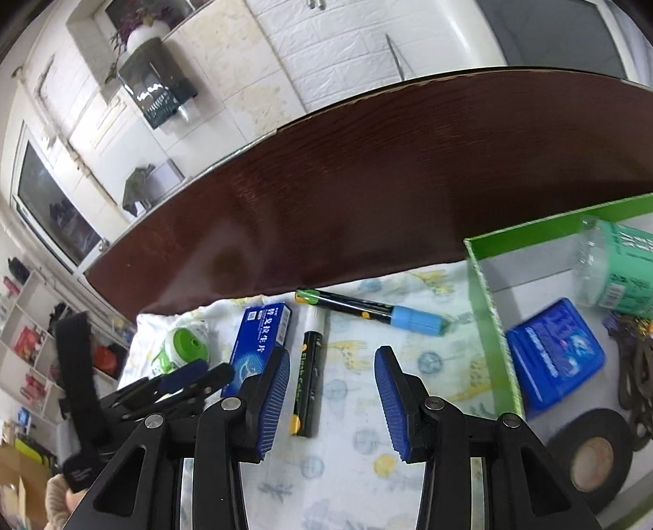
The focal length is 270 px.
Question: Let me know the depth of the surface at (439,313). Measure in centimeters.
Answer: About 20.9 cm

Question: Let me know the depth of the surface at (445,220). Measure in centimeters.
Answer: About 18.8 cm

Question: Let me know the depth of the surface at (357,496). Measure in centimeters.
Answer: About 13.3 cm

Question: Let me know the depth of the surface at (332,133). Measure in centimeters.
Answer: About 15.6 cm

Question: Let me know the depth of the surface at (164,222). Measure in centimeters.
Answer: About 23.2 cm

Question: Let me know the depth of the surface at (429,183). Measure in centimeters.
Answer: About 16.9 cm

